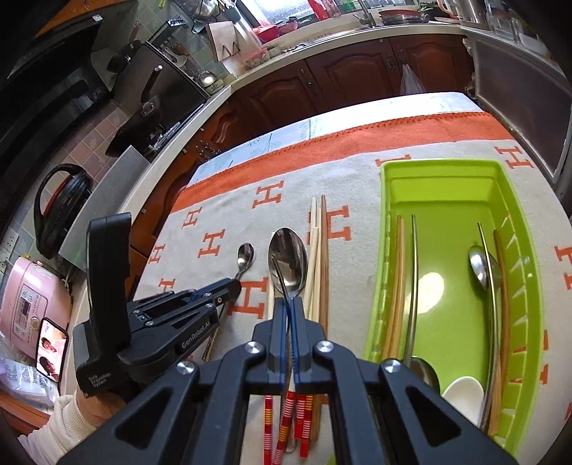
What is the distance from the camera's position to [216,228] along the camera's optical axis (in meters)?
0.319

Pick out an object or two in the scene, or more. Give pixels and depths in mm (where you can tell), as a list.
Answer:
- white spoon [463,393]
- green tray [447,172]: 144 mm

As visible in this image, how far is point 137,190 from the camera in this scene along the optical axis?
1.379 feet

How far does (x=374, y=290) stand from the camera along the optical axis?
165mm

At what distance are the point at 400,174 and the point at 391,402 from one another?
176mm

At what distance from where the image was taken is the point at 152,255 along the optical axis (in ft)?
1.290

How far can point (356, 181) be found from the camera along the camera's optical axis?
0.773 feet

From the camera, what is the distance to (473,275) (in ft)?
0.407

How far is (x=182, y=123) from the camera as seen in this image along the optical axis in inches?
24.93

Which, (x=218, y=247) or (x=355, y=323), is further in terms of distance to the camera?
(x=218, y=247)

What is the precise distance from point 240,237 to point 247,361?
8.57 inches

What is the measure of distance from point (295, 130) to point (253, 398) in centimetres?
43.4

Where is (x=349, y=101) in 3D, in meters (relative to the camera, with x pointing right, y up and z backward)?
(0.273, 0.633, -0.776)

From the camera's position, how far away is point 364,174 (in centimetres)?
23.6

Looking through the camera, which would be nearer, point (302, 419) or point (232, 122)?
point (302, 419)

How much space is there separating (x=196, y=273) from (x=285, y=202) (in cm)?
15.6

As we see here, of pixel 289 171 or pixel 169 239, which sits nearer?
pixel 289 171

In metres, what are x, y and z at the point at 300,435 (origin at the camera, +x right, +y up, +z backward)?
(0.011, -0.143, -0.120)
